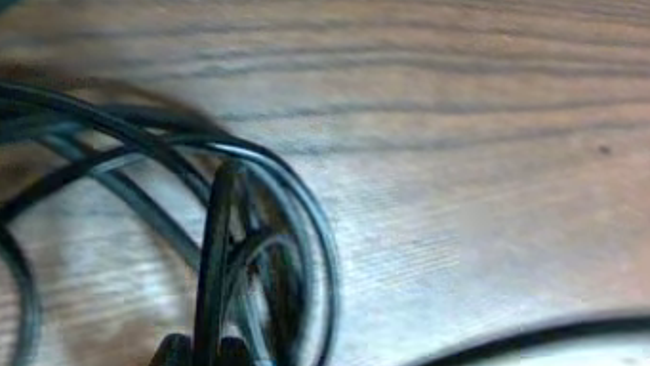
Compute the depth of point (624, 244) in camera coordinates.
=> Depth: 28.3 cm.
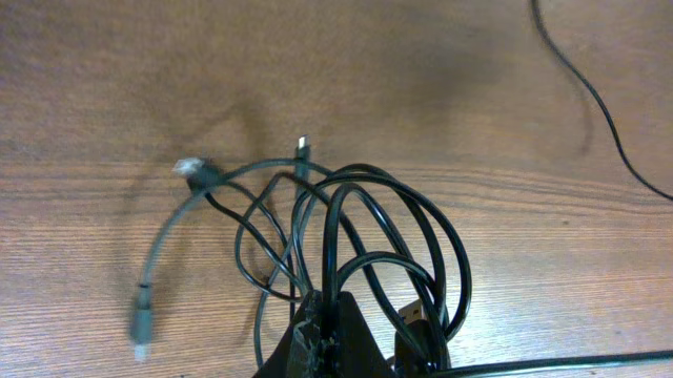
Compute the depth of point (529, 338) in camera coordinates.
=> Depth: 31.5 cm.
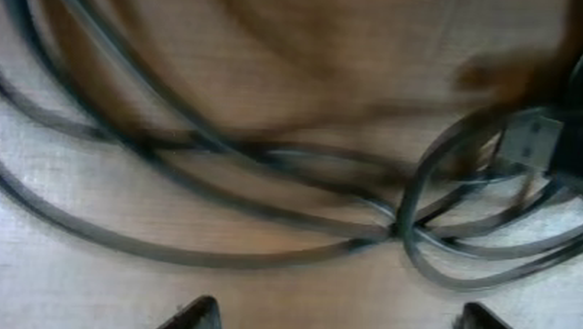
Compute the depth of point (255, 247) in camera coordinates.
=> Depth: 14.6 cm.
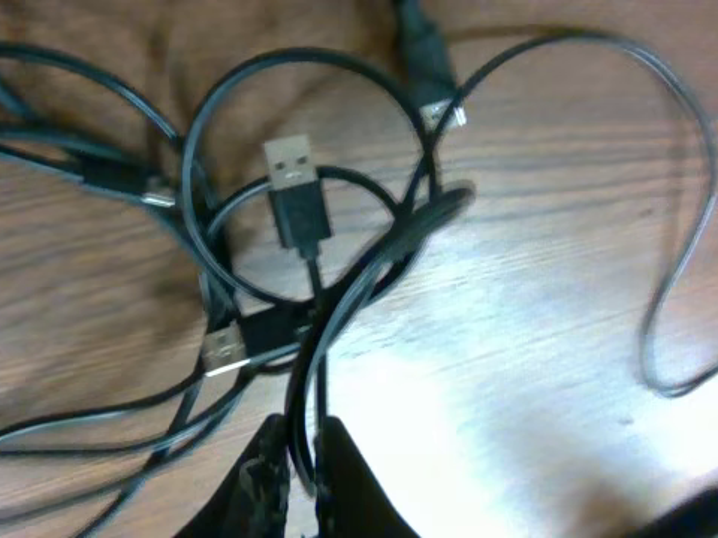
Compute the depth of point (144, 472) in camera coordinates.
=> Depth: 16.6 cm.
